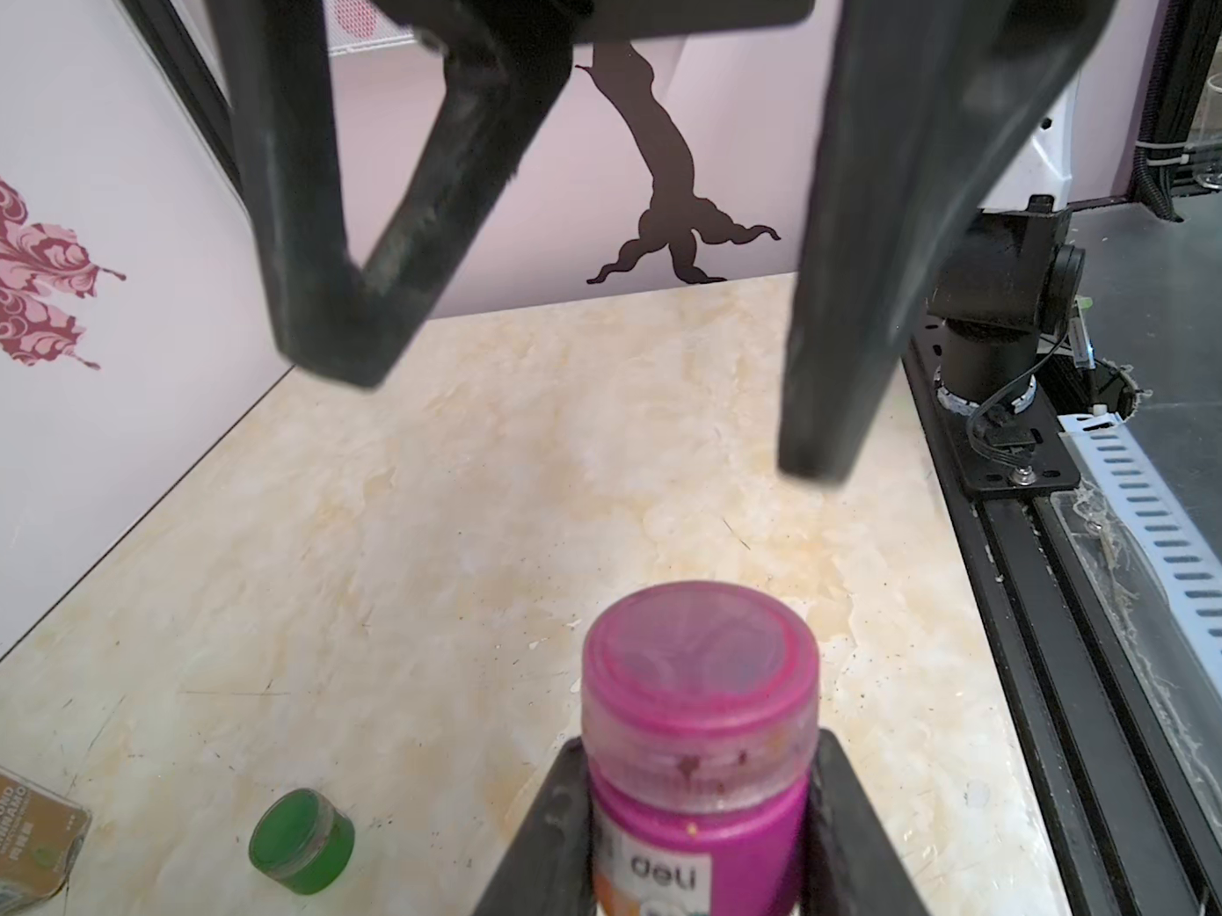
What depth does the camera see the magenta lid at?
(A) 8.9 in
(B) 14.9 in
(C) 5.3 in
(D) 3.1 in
D
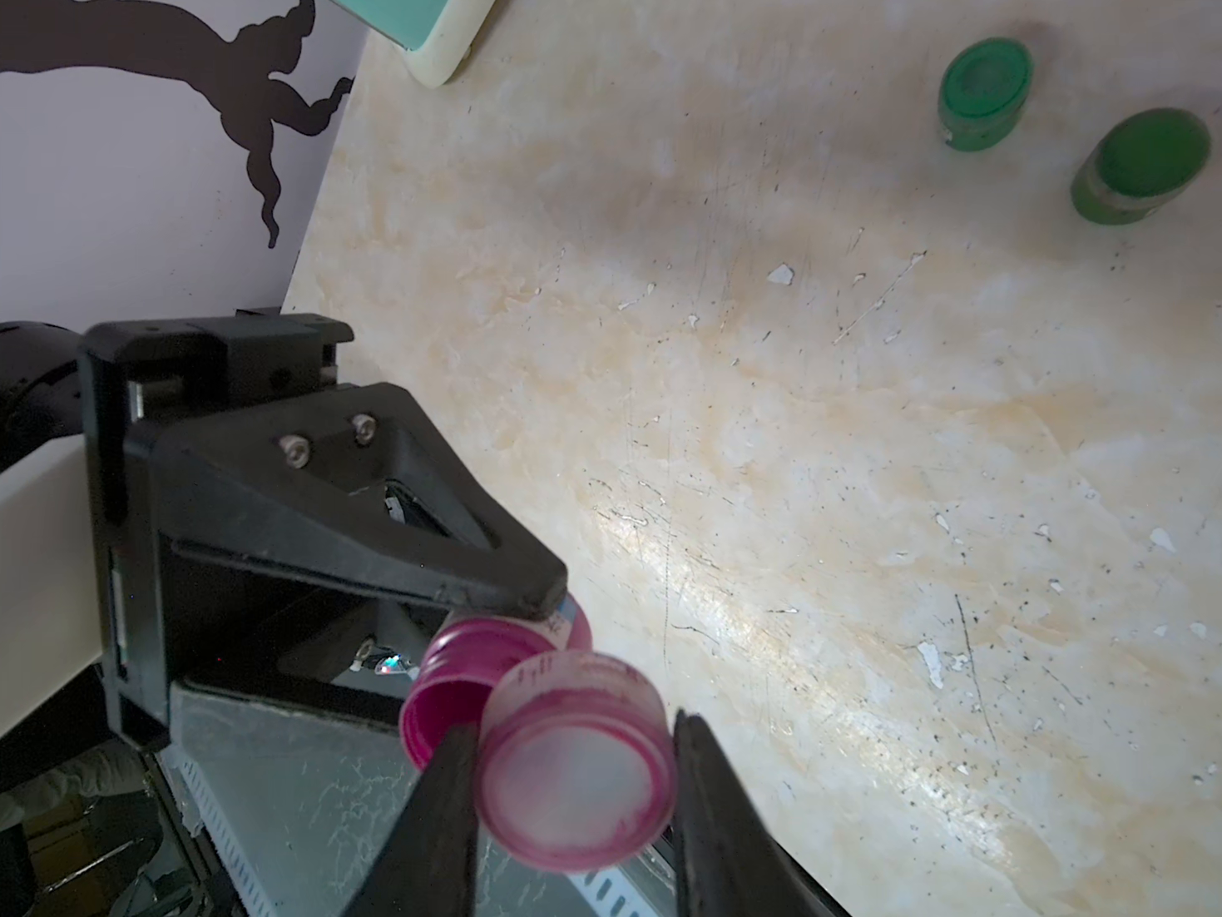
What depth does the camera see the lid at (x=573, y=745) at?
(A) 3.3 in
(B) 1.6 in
A
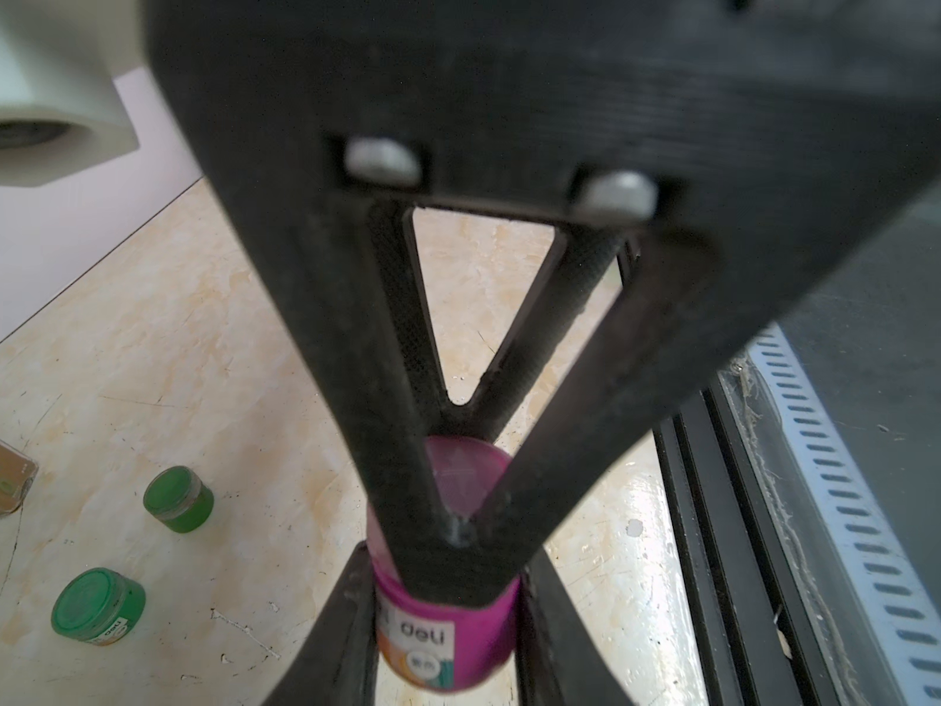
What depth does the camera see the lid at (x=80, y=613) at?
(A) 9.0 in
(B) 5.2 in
A
